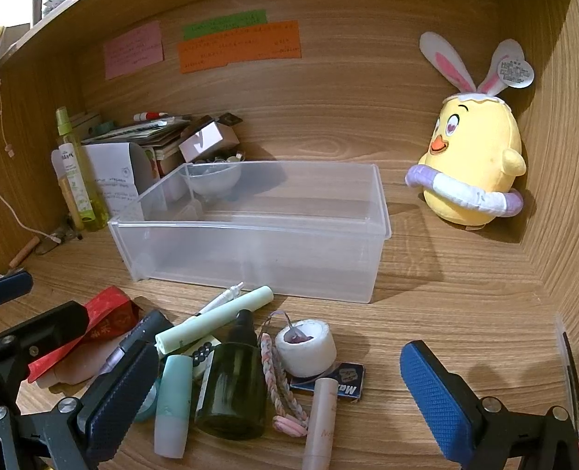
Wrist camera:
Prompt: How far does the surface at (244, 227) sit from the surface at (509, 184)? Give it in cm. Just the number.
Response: 30.0

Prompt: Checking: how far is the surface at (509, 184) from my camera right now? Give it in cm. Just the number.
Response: 26.0

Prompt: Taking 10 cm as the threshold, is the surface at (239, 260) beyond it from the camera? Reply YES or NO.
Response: YES.

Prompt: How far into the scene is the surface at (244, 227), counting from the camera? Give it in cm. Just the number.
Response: 21.9

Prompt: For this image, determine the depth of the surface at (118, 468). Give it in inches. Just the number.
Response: 4.5

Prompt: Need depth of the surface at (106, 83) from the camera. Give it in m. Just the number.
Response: 0.438

